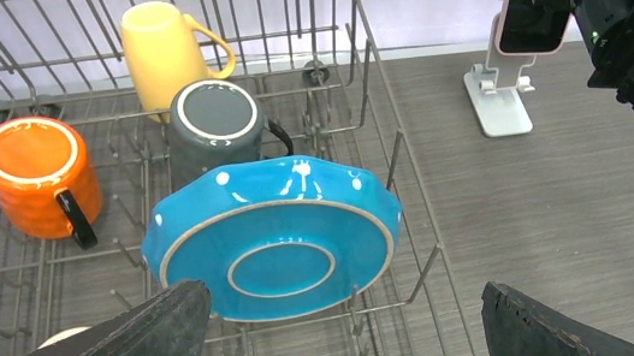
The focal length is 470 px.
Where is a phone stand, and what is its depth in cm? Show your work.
Position in the image: (495, 83)
Opposite edges: (466, 73), (527, 76)
Size in pixels = sqrt((527 - 466)^2 + (76 - 73)^2) = 61 px
Real size ≈ 8.1 cm
Depth = focal length * real size / size in pixels = 470 * 8.1 / 61 = 62.4 cm
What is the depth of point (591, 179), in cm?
58.2
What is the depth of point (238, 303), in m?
0.379
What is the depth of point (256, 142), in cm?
44.1
